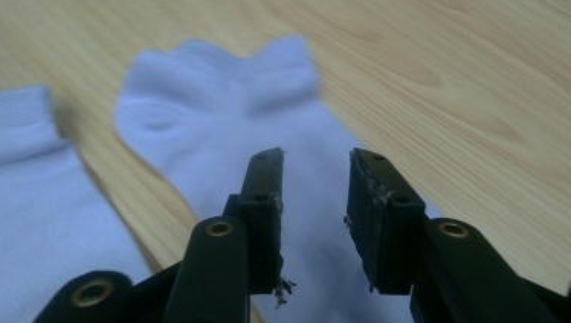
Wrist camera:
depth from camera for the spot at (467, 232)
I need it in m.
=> 0.069 m
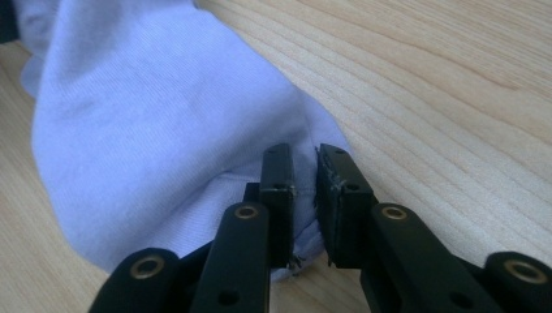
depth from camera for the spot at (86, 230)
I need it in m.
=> 0.087 m
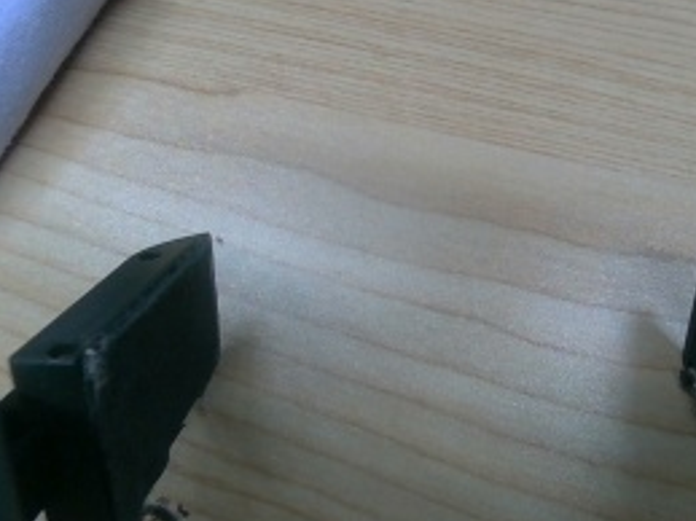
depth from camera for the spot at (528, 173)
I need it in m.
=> 0.116 m
